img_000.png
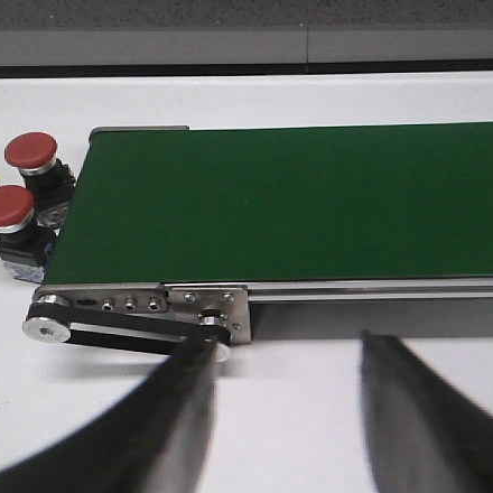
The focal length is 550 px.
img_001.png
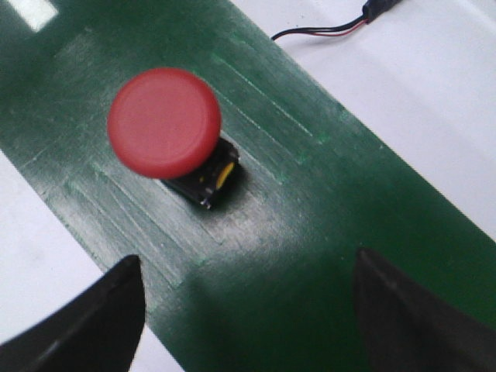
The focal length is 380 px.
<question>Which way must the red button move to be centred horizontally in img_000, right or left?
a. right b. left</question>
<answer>a</answer>
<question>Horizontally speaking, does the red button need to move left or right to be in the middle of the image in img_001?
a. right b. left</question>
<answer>a</answer>
